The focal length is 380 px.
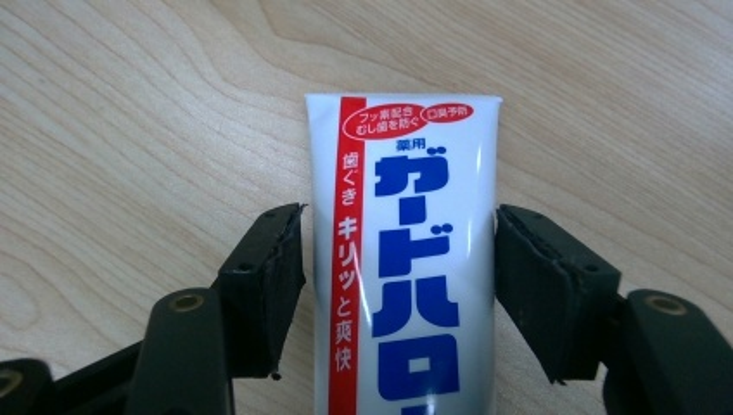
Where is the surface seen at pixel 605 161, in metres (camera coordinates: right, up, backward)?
(0.081, 0.015, -0.125)

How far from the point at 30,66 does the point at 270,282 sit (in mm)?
130

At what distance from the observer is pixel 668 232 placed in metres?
0.12

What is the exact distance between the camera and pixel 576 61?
13.3 centimetres

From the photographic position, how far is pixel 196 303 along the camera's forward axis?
6.4cm

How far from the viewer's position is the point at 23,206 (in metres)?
0.12

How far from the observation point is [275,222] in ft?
0.28

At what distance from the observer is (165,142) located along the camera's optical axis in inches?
4.89

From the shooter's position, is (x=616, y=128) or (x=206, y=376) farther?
(x=616, y=128)

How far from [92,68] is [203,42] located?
1.53 inches

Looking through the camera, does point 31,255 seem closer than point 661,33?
Yes

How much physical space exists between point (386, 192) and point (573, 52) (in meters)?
0.10

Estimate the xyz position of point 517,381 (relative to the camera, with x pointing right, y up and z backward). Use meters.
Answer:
(0.045, -0.051, -0.110)

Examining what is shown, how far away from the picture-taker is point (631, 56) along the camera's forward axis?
0.13 meters

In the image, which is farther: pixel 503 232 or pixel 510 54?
pixel 510 54

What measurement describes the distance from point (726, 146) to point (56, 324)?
0.22 metres

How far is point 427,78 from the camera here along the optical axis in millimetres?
131

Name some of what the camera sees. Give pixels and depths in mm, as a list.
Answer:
- toothpaste tube (407, 260): 85 mm
